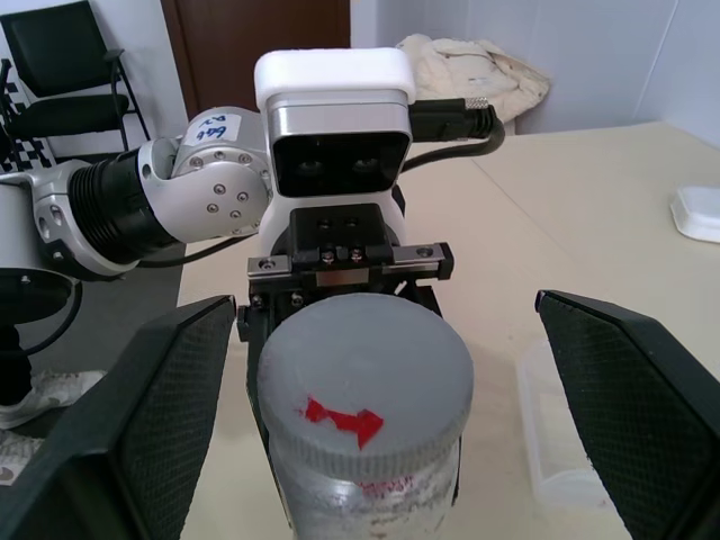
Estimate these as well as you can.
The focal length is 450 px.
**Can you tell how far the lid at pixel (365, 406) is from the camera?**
about 0.084 m

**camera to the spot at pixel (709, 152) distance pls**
about 0.666 m

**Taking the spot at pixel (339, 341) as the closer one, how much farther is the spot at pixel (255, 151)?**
about 0.123 m

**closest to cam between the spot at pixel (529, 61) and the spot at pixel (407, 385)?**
the spot at pixel (407, 385)

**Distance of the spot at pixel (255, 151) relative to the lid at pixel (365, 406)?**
about 0.167 m

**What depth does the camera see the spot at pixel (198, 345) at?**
about 0.080 m

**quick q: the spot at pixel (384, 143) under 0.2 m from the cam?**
yep

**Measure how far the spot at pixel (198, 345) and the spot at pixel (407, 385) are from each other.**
about 0.041 m

